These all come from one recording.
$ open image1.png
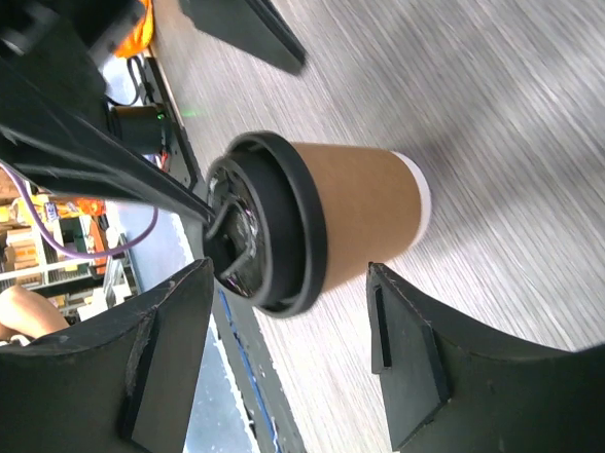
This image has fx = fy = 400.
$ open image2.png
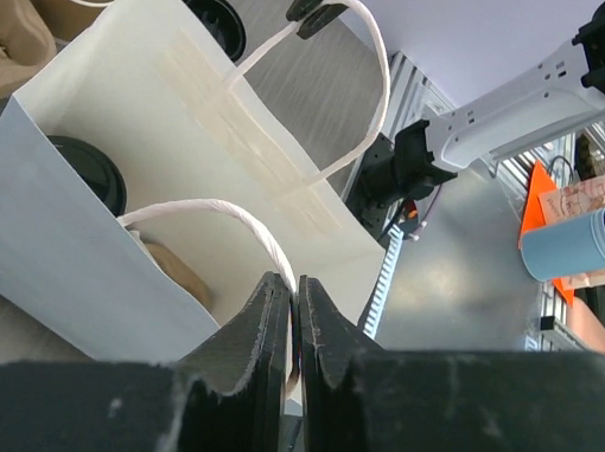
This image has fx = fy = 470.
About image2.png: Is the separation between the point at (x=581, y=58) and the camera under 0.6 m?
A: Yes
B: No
A
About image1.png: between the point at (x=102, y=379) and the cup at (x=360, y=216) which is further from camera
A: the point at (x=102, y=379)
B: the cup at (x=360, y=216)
B
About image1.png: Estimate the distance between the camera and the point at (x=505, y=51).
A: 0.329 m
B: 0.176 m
B
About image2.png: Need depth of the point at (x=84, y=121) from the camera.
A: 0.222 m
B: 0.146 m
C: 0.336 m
C
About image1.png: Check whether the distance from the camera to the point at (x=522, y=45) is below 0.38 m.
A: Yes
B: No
A
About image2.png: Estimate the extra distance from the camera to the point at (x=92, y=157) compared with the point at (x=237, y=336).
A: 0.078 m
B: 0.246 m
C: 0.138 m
B
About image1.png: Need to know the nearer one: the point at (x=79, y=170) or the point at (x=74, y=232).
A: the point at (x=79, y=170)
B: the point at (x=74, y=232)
A
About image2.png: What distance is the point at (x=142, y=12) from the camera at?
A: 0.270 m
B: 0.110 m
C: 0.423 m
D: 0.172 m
A
